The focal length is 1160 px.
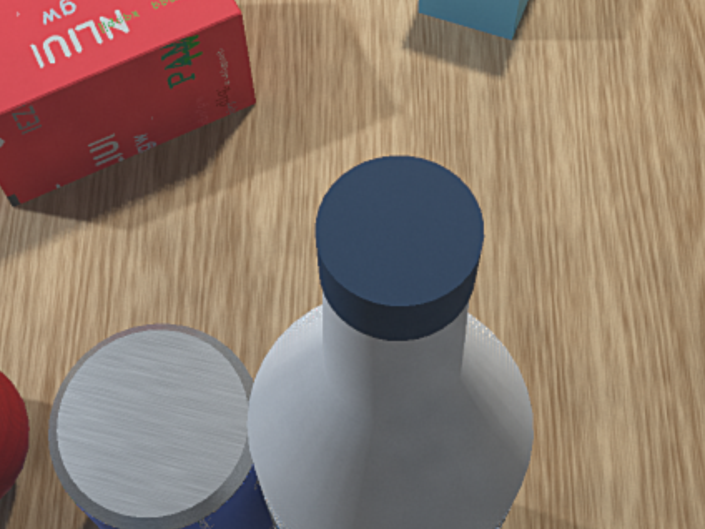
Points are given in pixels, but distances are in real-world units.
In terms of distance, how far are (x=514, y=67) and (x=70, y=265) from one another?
0.778 feet

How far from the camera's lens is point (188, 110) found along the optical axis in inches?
21.68

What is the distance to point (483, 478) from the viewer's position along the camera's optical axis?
0.29 metres

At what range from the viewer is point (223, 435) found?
39.0cm

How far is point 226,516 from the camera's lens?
399mm

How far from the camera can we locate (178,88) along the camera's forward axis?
1.745ft

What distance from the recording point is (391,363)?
9.04 inches

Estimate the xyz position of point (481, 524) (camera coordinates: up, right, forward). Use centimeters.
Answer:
(-6.6, 3.2, 29.8)

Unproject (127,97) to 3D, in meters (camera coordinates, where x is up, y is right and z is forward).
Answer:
(0.076, -0.102, 0.519)

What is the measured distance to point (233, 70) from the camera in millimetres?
540

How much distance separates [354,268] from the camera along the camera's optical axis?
0.20m
